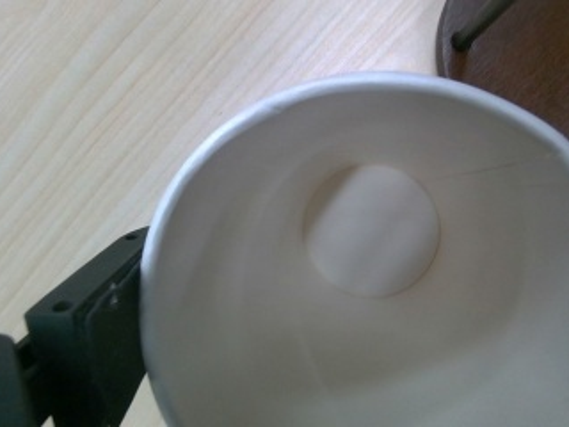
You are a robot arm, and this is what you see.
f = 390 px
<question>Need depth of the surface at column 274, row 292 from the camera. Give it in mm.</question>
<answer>Close to 113 mm.</answer>
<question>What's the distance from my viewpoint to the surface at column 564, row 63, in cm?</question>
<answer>I'd estimate 14.6 cm.</answer>
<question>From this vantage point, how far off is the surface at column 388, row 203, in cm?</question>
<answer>Roughly 14.7 cm from the viewpoint.</answer>
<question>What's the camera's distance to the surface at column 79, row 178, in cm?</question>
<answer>Estimated at 19.1 cm.</answer>
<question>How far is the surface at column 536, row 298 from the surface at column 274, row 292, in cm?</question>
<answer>It comes to 6.6 cm.</answer>
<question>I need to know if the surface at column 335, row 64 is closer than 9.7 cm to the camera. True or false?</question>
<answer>false</answer>
